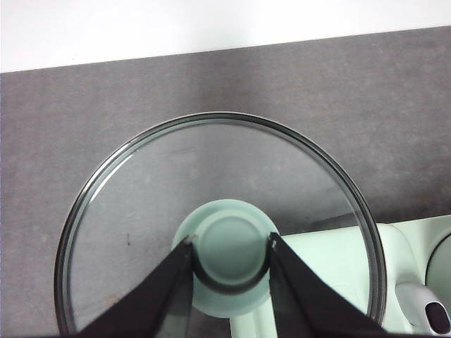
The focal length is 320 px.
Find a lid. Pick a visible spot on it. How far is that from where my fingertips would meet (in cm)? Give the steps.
Where the fingertips would meet: at (233, 246), depth ≈ 12.3 cm
Lid: at (116, 251), depth ≈ 39.9 cm
Ahead = object depth - fingertip depth = 39.9 - 12.3 = 27.6 cm
Right of the fingertips ≈ -14.3 cm
Down from the fingertips ≈ 7.3 cm
Distance = √(ahead² + right² + down²) = √(27.6² + (-14.3)² + 7.3²) = 31.9 cm
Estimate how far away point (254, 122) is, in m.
0.183
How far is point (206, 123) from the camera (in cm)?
18.2
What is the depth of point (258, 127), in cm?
18.4
